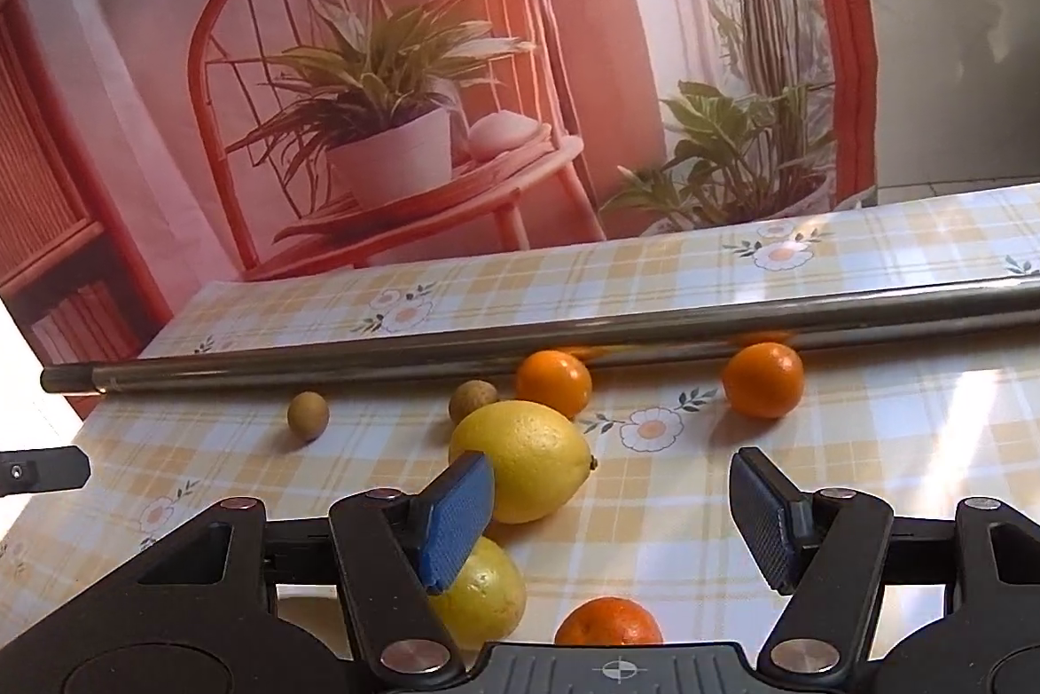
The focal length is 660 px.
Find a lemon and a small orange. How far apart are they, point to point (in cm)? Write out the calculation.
Lemon: pixel (541, 457), depth ≈ 26.9 cm
Small orange: pixel (762, 382), depth ≈ 30.0 cm
Gap in the image plane ≈ 10.3 cm
Depth gap = 30.0 − 26.9 = 3.1 cm
Total distance = √(gap in the image plane² + depth gap²) = √(10.3² + 3.1²) = 10.8 cm
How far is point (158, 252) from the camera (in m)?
0.611
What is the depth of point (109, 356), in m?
0.617
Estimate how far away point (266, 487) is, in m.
0.347
